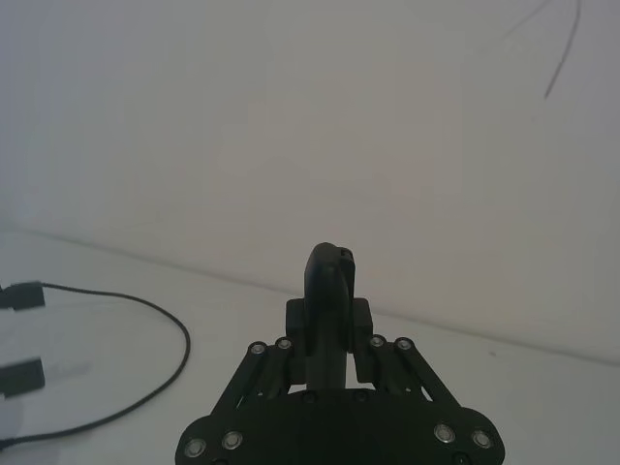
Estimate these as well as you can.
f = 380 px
The distance from the camera to pixel column 183, row 15 is 44.1cm.
In this image, the depth of pixel column 467, row 350 is roughly 44.1cm.
The z-distance from the camera to pixel column 551, row 201 is 40.1cm.
